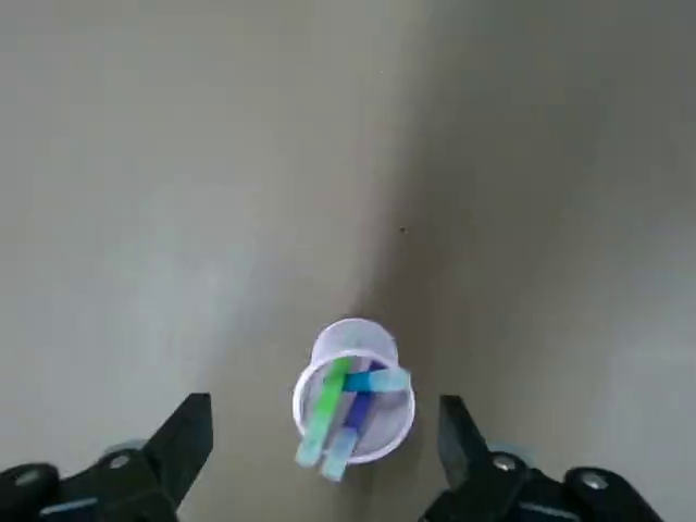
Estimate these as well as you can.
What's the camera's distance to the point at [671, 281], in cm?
roughly 38.8 centimeters
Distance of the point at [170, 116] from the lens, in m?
roughly 0.374 meters
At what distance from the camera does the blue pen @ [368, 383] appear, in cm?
roughly 31.7 centimeters
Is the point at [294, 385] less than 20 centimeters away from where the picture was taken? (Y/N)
N
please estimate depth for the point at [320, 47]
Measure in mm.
roughly 361 millimeters
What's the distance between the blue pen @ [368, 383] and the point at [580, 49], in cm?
roughly 33.0 centimeters
